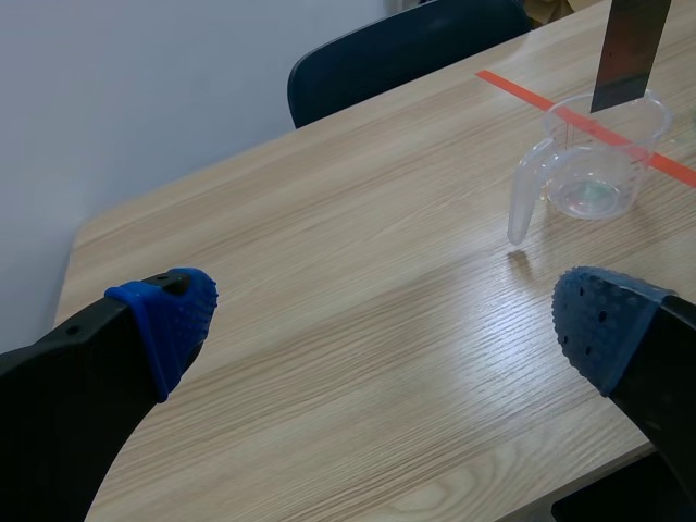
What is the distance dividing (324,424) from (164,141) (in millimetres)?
651

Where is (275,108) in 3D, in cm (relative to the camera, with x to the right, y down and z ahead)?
(-17.5, -37.1, 97.8)

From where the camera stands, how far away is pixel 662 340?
0.244 ft

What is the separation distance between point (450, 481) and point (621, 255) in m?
0.244

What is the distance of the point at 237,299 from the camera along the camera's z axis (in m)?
0.454

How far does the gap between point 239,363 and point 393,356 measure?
0.144 metres

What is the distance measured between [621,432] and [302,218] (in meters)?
0.379

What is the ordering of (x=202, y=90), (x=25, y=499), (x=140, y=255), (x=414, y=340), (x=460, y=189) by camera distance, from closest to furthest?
(x=25, y=499) → (x=414, y=340) → (x=460, y=189) → (x=140, y=255) → (x=202, y=90)

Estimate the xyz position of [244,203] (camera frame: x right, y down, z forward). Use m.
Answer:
(-0.145, -0.089, 0.576)

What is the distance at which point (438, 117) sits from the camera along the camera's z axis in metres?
0.598

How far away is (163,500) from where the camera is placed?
0.325 metres

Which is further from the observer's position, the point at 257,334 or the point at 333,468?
the point at 257,334

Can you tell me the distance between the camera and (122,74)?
2.252 feet

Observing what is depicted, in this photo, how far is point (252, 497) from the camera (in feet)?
1.018

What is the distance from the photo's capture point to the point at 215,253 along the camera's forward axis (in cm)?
51.7

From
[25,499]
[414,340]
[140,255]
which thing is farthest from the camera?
[140,255]

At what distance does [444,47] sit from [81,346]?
0.789 metres

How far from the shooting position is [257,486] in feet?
1.034

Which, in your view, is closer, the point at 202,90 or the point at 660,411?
the point at 660,411

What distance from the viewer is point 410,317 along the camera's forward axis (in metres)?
0.382

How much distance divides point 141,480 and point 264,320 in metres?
0.168

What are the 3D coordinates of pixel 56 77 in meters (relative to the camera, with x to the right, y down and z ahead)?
(-0.422, -0.274, 0.603)

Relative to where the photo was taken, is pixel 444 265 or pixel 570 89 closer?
pixel 444 265
